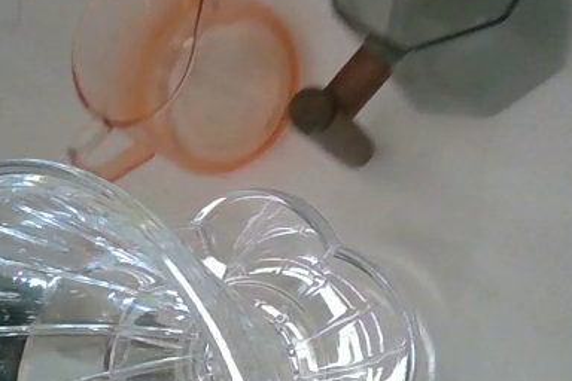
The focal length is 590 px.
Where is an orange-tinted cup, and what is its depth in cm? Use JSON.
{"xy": [182, 61], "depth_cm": 36.4}
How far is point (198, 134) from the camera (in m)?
0.355
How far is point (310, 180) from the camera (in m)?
0.320
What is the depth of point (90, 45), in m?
0.292
